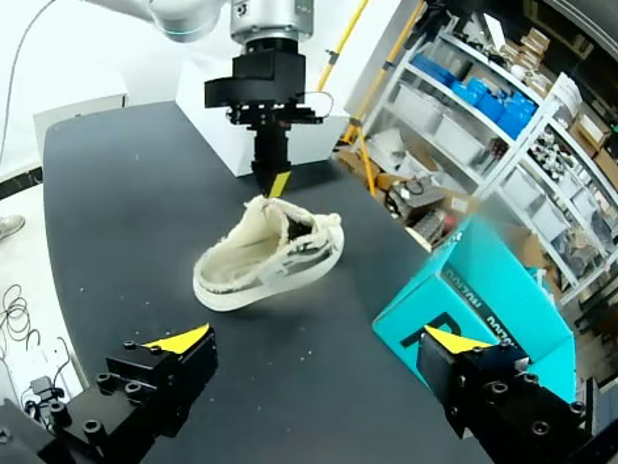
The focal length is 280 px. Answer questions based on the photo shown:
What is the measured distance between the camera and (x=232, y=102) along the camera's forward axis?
0.235m

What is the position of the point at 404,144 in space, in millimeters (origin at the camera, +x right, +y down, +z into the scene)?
(923, -853, 2476)

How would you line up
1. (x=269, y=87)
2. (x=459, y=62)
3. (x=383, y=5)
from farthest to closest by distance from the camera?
(x=459, y=62) → (x=383, y=5) → (x=269, y=87)

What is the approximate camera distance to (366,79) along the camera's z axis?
84.06 inches

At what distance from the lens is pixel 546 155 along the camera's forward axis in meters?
1.422

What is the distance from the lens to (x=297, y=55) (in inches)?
10.36

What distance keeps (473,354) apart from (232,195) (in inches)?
18.96

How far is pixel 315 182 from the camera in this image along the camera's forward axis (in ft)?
2.084

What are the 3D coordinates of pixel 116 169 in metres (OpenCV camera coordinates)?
(-0.371, -0.120, 0.425)

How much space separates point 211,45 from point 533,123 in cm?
223.8

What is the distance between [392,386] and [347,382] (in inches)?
3.09

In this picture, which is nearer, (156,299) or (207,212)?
(156,299)

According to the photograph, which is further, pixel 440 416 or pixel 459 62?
pixel 459 62

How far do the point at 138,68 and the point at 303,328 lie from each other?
152.2 centimetres

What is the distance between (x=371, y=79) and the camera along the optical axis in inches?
84.95

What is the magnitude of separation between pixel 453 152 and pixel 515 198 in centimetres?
63.0

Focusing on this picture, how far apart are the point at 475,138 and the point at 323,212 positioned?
1885 mm

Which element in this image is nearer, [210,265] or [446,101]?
[210,265]

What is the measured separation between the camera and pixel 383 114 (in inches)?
96.97

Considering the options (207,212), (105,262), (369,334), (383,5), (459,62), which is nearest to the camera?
(105,262)

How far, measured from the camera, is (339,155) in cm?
243.6

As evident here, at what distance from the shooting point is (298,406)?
29.0cm

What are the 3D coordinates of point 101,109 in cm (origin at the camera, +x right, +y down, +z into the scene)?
(-87.9, -51.8, 83.2)
